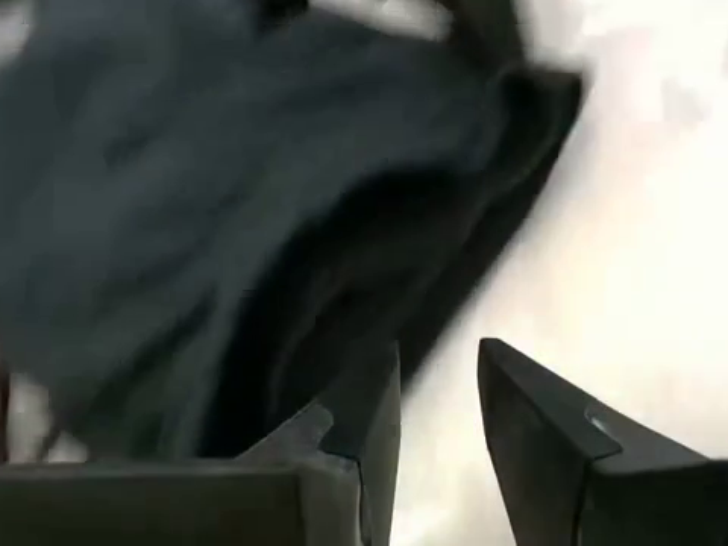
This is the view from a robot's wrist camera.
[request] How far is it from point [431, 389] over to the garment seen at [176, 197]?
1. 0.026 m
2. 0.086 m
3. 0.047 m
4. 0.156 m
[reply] 4. 0.156 m
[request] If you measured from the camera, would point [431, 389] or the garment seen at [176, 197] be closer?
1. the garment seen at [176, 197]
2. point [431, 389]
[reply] 2. point [431, 389]
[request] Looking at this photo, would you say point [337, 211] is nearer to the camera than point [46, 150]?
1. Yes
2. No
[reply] 1. Yes
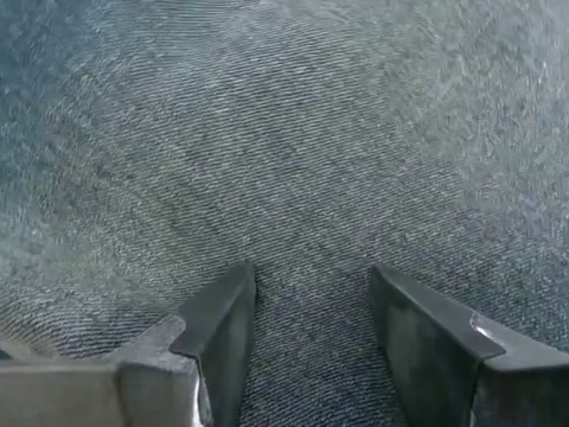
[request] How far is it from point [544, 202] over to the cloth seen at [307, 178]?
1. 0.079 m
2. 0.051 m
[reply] 1. 0.079 m
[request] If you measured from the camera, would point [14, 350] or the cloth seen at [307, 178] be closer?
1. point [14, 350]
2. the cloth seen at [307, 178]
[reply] 1. point [14, 350]
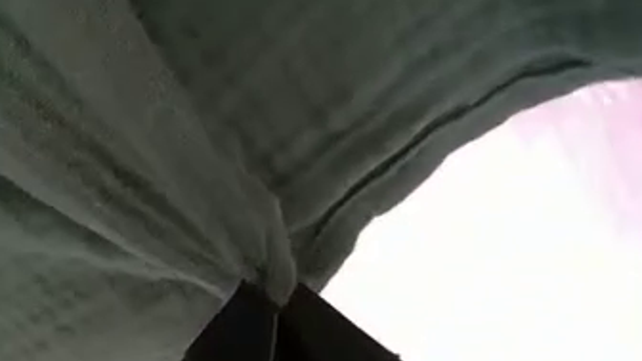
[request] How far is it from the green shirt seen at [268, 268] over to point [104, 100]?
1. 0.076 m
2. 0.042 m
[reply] 2. 0.042 m
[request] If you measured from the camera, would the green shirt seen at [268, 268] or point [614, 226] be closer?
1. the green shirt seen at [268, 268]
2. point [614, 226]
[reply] 1. the green shirt seen at [268, 268]
